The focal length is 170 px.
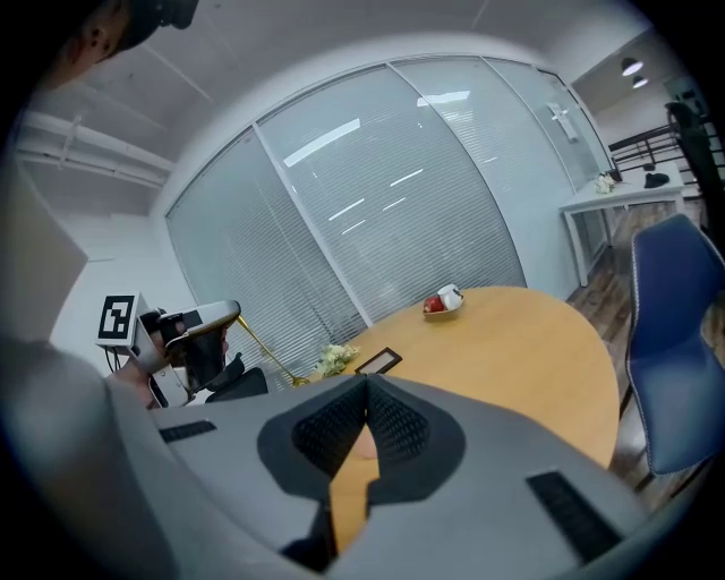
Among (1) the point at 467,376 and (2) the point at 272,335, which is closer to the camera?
(1) the point at 467,376

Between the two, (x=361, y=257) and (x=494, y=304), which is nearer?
(x=494, y=304)

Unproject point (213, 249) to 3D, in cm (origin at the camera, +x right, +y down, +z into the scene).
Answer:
(-107.2, -28.7, 96.0)

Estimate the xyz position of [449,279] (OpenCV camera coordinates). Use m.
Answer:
(0.491, -0.065, 0.943)

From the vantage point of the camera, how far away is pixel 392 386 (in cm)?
8.9

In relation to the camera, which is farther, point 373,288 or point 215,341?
point 373,288

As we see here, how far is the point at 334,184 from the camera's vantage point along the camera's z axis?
0.885 m

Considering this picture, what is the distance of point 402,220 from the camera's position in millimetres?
904

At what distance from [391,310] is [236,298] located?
1036mm

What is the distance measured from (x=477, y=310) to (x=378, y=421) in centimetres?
58.2

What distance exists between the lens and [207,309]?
0.165m

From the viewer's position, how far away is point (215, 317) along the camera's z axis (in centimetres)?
16.9

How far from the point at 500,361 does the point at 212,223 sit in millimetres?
1647

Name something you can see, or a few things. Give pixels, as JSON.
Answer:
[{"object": "spoon", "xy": [300, 382]}]

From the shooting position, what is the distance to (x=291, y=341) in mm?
1045

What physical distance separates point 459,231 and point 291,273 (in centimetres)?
102.5

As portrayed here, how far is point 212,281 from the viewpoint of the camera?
99.2cm

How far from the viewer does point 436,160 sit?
83.8 cm
